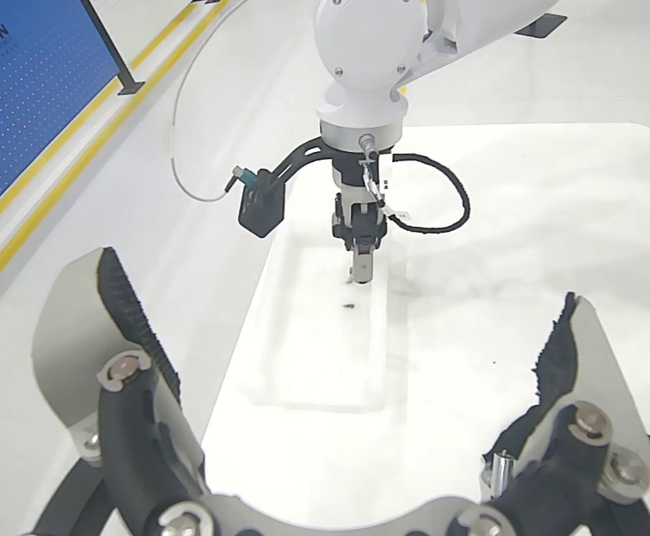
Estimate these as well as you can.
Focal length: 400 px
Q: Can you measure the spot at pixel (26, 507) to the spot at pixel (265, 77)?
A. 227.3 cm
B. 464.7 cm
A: A.
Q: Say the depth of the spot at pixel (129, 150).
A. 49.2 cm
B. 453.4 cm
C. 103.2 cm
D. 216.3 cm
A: D.
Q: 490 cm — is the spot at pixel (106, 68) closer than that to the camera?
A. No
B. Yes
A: B.
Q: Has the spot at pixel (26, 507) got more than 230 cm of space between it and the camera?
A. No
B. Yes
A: A.
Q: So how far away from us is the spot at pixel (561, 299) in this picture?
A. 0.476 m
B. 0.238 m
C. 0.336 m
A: A.
